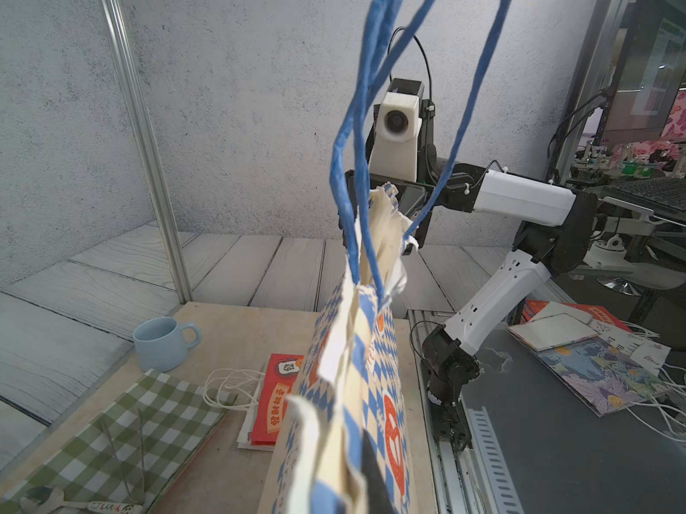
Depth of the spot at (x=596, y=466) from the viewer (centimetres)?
Roughly 48.6cm.
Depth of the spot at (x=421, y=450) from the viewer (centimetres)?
Roughly 50.6cm.
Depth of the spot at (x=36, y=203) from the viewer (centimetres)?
Roughly 52.8cm.
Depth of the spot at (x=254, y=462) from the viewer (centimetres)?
Roughly 46.4cm.
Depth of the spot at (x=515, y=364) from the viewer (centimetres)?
Roughly 69.0cm.
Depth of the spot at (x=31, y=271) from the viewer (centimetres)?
Roughly 52.5cm.
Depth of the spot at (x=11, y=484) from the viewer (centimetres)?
41.5cm.
